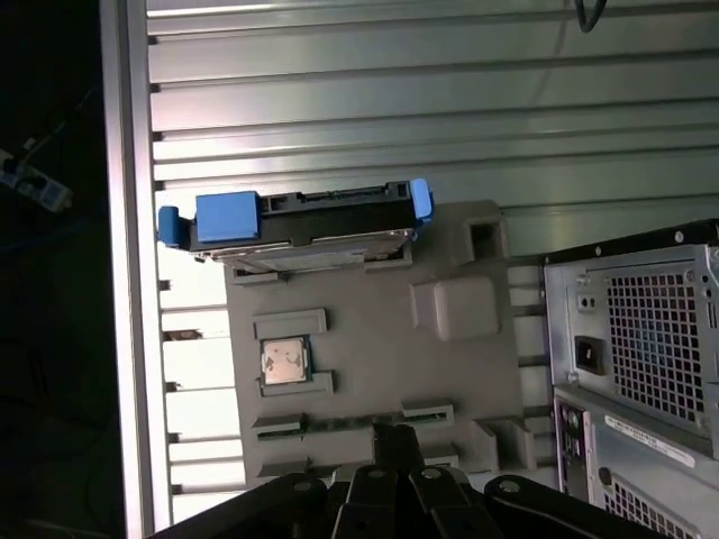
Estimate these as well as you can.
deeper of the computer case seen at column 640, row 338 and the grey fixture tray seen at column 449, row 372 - The grey fixture tray
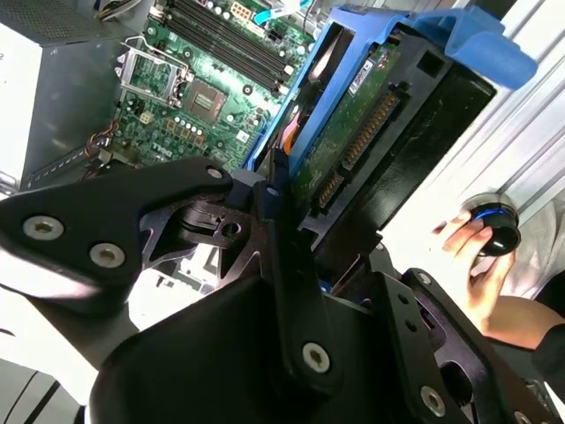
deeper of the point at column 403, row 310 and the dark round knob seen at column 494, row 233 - The dark round knob seen at column 494, row 233
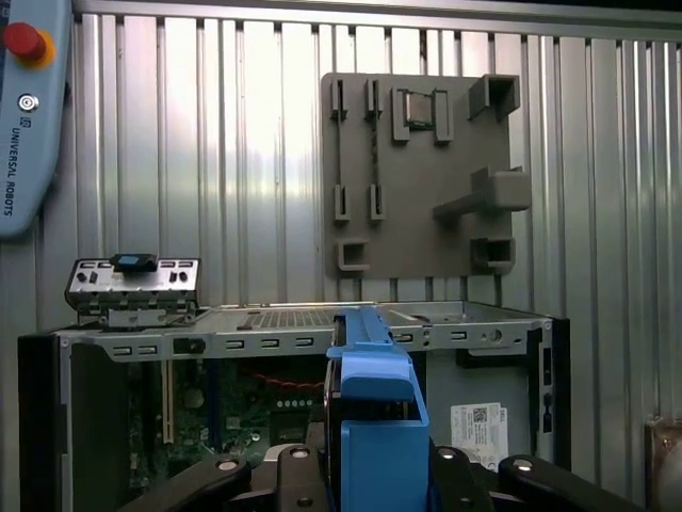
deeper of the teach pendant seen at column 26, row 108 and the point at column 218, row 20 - The point at column 218, row 20
